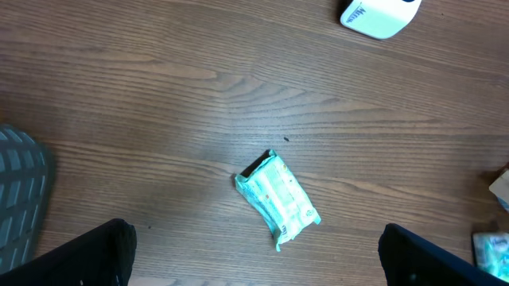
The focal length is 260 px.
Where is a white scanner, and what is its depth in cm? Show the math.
Pixel: (377, 18)
Opposite edges: (340, 19), (411, 19)
Apparent size = 411 − 340 = 71 px
True size ≈ 9.4 cm
Distance = focal length × true size ÷ apparent size = 260 × 9.4 ÷ 71 = 34.4 cm
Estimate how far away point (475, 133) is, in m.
0.44
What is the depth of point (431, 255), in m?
0.07
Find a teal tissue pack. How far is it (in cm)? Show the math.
Pixel: (267, 185)
Opposite edges: (257, 210), (298, 183)
Apparent size = √((298 − 257)² + (210 − 183)²) = 49 px
True size ≈ 6.6 cm
Distance = focal length × true size ÷ apparent size = 260 × 6.6 ÷ 49 = 35.0 cm
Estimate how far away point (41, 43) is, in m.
0.31
